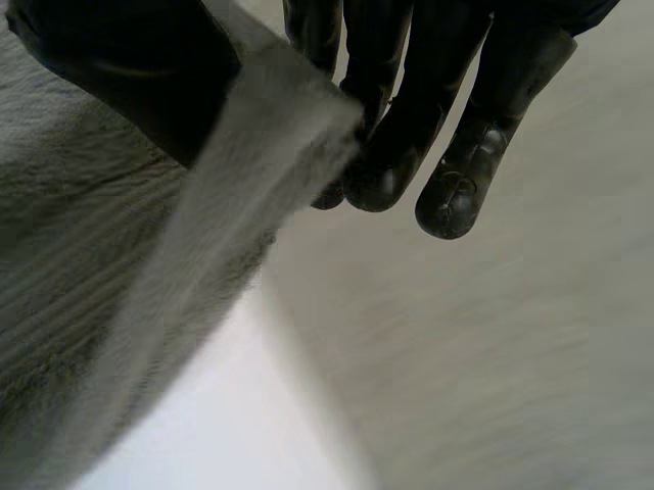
A string stretched from point (576,230) to point (298,335) would measure 399 mm.
Point (501,388) appears at a camera distance of 539 mm.
When point (576,230) and point (272,393) are compared by camera distance, the farther is point (272,393).
Point (481,433) appears at a camera distance of 550 mm.
The straight-line distance between point (481,433) and point (501,388) is 70 mm.
The z-distance from the camera to point (379,424) is 581 mm.
Point (409,230) and point (379,424) sit about 284 mm from each other.
